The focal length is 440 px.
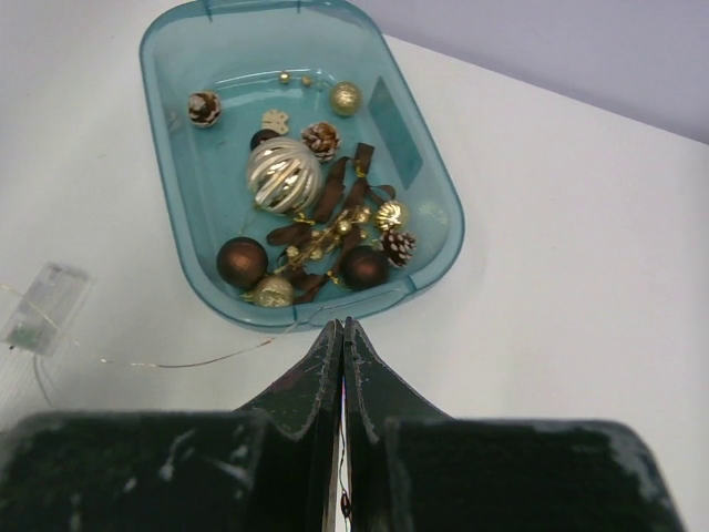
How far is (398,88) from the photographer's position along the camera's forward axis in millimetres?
453

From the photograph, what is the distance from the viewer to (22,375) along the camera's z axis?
0.365 metres

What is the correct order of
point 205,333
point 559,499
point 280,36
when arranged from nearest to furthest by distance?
point 559,499 < point 205,333 < point 280,36

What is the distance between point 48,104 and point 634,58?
0.698 m

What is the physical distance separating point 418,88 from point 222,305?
0.399 metres

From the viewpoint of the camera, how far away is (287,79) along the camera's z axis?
1.733 feet

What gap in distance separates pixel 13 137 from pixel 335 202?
34.5 cm

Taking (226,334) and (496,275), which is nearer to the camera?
(226,334)

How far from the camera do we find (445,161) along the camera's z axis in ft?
1.725

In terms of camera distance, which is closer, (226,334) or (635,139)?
(226,334)

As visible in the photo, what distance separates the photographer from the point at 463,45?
0.587 metres

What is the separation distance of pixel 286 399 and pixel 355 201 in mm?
390

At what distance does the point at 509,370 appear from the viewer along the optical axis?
1.417 ft

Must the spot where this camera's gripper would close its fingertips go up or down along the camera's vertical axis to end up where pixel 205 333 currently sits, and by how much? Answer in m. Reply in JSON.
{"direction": "down", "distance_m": 0.039}

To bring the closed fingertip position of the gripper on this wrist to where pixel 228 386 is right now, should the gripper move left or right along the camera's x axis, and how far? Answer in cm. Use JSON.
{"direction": "left", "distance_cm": 10.9}

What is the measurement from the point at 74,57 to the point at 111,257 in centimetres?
27.0

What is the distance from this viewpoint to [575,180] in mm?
545

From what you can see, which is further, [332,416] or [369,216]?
[369,216]

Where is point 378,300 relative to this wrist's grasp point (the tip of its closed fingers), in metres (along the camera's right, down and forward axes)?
(0.023, 0.005, 0.208)

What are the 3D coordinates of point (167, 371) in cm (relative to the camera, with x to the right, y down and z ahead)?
(-16.6, 9.1, 38.4)

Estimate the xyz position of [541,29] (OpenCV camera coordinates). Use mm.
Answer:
(235, -303, 541)

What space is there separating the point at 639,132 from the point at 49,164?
0.733 metres

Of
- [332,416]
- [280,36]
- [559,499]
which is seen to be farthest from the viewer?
[280,36]

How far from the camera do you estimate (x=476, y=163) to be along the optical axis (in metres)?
0.532

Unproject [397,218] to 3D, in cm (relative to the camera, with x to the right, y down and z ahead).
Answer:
(4.4, -5.2, 44.8)

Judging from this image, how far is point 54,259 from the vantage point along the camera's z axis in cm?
40.7

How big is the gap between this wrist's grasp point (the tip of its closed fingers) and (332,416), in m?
0.076
